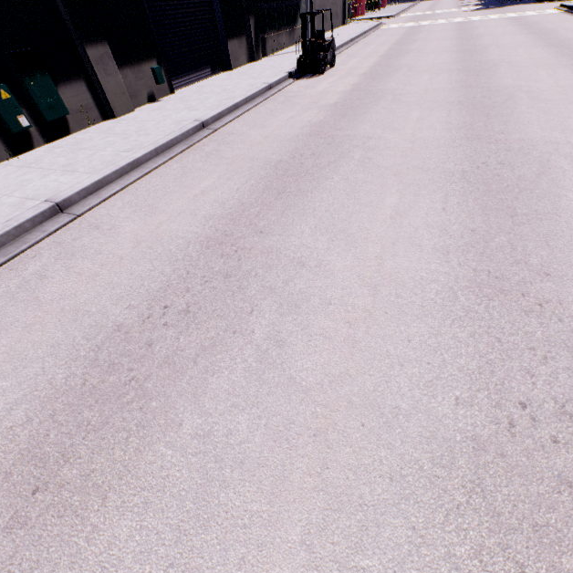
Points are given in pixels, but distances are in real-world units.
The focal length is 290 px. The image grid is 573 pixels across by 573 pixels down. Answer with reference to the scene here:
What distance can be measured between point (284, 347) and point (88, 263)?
3499mm

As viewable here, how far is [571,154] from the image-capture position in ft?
18.1

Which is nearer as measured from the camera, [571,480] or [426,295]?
[571,480]

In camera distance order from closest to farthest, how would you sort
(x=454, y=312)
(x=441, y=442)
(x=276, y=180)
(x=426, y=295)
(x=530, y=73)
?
(x=441, y=442) → (x=454, y=312) → (x=426, y=295) → (x=276, y=180) → (x=530, y=73)

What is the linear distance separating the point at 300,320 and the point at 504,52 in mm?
18122

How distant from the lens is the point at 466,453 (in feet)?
7.26

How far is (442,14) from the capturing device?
33493mm

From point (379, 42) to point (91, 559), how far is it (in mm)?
27666

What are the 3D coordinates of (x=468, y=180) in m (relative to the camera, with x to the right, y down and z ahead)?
(3.27, -1.91, 5.21)

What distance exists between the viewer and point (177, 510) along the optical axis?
7.02ft

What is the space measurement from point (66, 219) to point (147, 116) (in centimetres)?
641

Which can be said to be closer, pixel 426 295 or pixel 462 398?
pixel 462 398

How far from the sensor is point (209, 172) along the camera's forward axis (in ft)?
21.6

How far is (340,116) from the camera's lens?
872cm

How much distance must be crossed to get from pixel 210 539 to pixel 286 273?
2.73m

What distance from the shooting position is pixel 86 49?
29.1 feet

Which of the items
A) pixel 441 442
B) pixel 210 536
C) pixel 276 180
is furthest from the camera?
pixel 276 180

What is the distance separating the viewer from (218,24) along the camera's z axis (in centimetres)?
1439

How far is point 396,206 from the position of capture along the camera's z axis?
15.8ft

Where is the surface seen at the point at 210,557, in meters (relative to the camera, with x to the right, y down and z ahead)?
(-0.50, 1.79, 1.94)

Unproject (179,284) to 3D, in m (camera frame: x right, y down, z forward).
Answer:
(-1.44, -0.03, 3.95)

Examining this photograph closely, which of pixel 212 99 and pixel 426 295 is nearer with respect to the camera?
pixel 426 295

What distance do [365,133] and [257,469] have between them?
776cm
